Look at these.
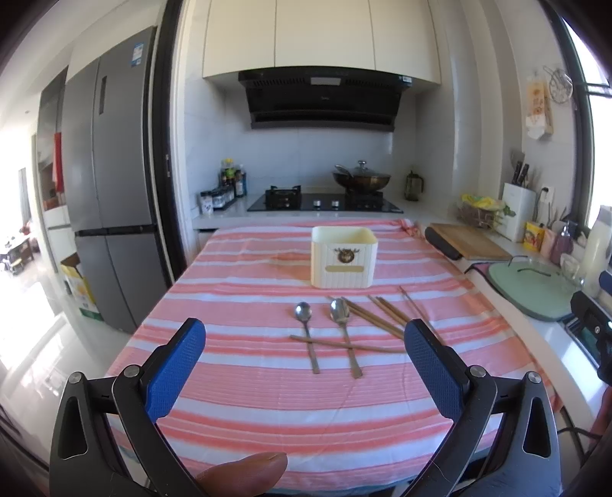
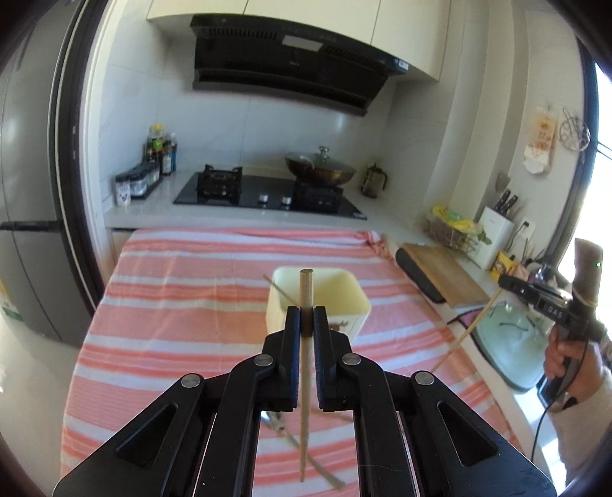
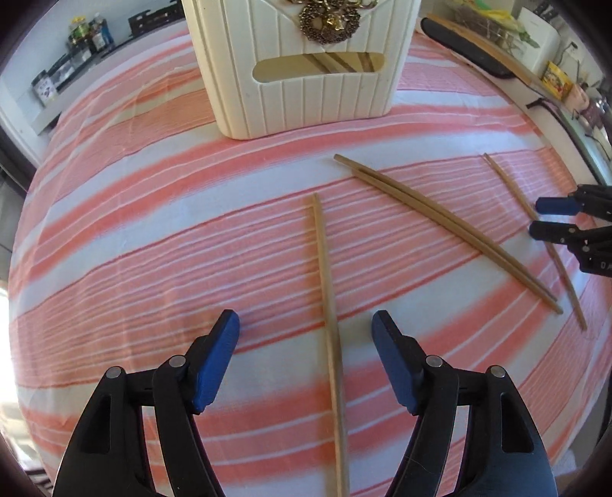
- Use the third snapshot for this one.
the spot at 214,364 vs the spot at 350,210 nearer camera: the spot at 214,364
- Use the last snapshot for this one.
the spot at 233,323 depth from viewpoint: 0.109 m
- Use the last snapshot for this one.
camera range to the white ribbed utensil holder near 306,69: 0.121 m
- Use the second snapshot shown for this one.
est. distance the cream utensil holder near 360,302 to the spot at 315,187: 0.683 m
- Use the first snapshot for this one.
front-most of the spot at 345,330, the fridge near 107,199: the spot at 345,330
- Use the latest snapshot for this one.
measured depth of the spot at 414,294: 0.123 m
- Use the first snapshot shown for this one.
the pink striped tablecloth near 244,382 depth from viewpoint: 0.332 m
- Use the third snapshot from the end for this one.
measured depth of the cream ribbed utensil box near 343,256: 0.551 m
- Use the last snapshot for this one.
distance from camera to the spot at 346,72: 0.129 m
